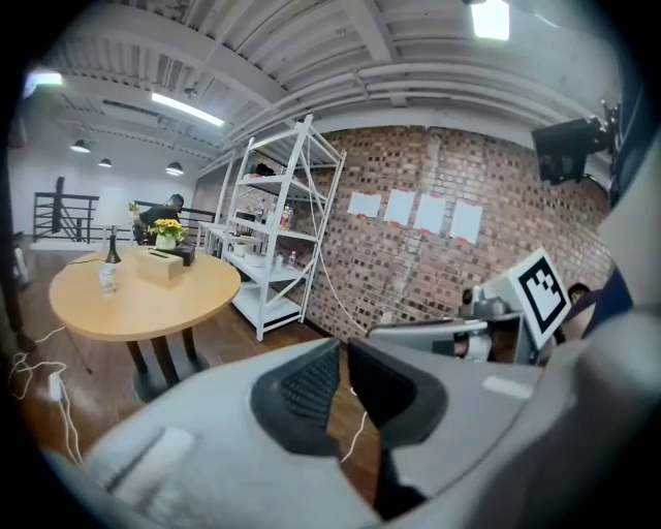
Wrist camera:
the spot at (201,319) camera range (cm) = 39
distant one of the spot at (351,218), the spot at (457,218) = spot at (351,218)
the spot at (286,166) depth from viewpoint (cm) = 178
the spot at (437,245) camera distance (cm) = 100
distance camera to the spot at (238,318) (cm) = 136
